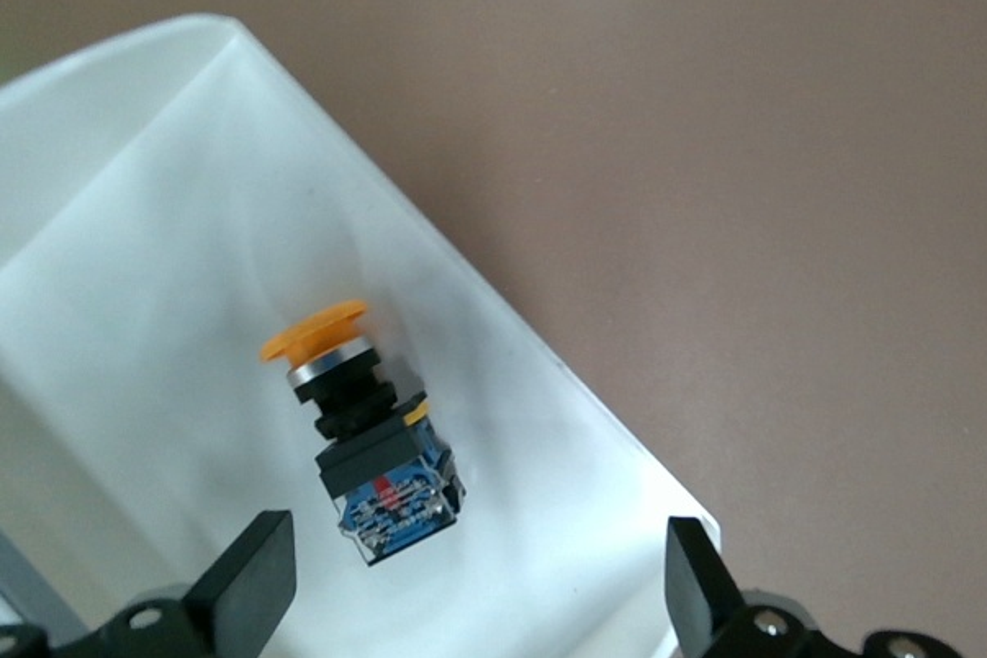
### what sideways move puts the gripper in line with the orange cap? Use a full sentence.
The left/right displacement of the orange cap relative to the tool tip is 0.056 metres to the left.

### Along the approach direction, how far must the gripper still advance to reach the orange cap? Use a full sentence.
Moving straight along its axis, the tool tip reaches the level of the orange cap after 0.058 metres.

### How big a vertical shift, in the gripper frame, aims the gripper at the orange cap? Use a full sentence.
In the end effector's frame, the orange cap's up/down displacement from the approach line is 0.043 metres up.

